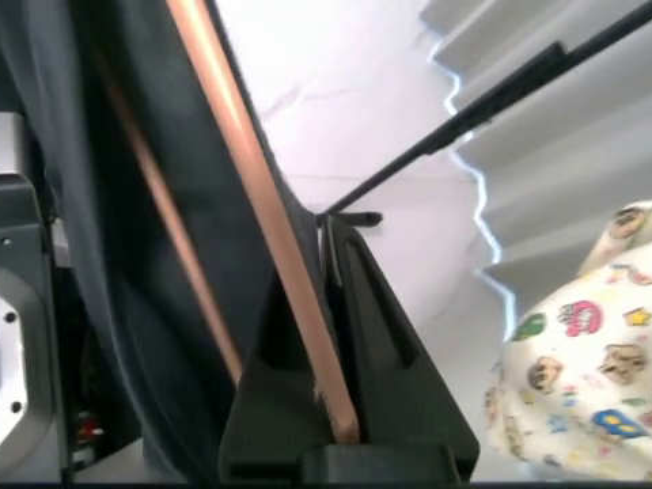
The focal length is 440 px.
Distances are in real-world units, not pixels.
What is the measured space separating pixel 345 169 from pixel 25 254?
1.094 m

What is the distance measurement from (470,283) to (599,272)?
855 millimetres

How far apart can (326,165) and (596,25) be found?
77.7 cm

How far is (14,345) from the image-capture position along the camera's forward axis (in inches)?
11.24

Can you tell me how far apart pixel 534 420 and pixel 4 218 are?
604 millimetres

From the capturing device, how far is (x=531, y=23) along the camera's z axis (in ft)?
4.457

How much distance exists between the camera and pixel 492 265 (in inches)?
58.15

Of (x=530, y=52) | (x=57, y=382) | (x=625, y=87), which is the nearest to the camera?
(x=57, y=382)

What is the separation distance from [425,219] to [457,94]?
1.649 ft

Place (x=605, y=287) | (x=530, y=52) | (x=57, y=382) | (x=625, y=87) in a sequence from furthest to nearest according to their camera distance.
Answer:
(x=530, y=52), (x=625, y=87), (x=605, y=287), (x=57, y=382)

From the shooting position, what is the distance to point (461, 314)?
1407 millimetres

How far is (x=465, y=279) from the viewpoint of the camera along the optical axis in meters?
1.453

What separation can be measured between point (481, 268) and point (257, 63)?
964 millimetres

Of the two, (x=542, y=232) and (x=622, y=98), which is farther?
(x=542, y=232)

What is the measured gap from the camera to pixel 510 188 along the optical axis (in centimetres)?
147.1

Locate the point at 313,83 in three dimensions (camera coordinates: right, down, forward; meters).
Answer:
(-0.043, -0.502, 1.367)

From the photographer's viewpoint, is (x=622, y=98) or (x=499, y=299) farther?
(x=499, y=299)

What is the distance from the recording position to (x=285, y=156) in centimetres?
125.2

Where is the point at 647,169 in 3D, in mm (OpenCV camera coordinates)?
(774, -182, 1131)

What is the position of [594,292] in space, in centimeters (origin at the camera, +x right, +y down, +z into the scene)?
(34.8, 6.3, 60.5)

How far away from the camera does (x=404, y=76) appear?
1.543 metres

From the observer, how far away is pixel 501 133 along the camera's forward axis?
4.742ft

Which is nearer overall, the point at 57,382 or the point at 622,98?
the point at 57,382
